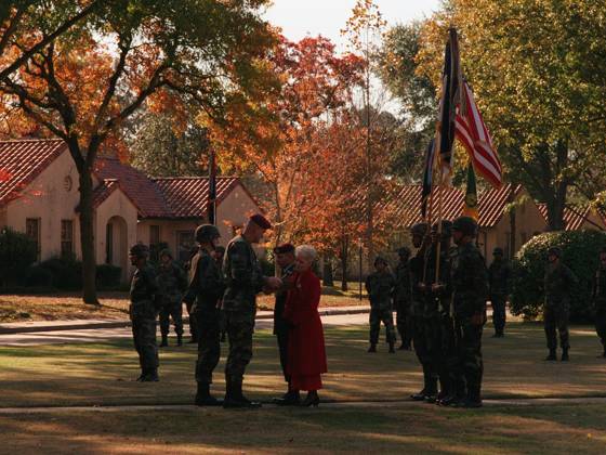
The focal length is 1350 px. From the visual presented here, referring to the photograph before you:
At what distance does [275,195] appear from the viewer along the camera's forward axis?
55.4m

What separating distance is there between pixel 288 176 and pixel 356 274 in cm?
2242

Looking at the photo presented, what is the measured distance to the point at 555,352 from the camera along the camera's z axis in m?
22.2

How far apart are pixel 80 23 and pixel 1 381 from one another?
1850 centimetres

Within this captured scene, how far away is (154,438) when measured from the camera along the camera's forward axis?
11.9 metres

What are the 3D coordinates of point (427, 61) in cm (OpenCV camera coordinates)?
(541, -719, 5842)

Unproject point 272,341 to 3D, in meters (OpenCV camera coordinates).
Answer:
(-0.62, 2.30, 27.17)

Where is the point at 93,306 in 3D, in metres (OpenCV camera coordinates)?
(-6.19, 2.32, 39.96)

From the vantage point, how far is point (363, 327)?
33715mm

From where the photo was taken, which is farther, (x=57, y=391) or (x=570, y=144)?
(x=570, y=144)

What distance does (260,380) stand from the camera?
17658mm

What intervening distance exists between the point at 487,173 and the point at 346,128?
127ft

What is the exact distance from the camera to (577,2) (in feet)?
134

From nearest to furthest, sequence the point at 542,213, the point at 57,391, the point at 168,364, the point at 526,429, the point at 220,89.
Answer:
the point at 526,429 → the point at 57,391 → the point at 168,364 → the point at 220,89 → the point at 542,213

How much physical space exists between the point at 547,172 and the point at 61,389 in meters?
45.9

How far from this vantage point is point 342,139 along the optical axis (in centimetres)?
5678

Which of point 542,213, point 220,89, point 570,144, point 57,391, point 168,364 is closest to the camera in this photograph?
point 57,391

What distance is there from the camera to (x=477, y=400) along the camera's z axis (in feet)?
46.9

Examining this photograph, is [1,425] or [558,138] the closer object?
[1,425]

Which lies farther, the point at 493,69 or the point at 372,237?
the point at 372,237

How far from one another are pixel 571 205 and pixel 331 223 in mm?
17140

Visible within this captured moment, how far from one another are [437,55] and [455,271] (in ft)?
132

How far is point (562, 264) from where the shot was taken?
22.4m
